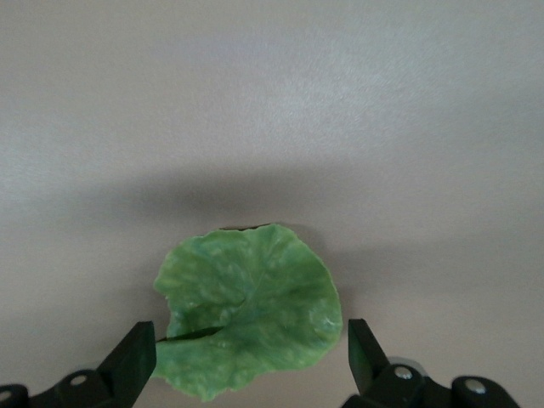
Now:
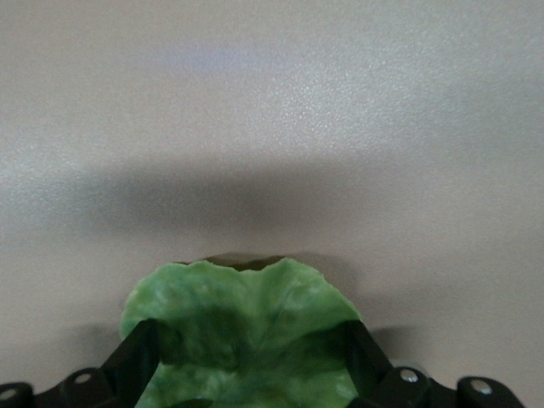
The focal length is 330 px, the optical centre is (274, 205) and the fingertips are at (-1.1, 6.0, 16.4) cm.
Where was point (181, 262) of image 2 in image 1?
[201, 232]
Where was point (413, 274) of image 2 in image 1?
[371, 239]
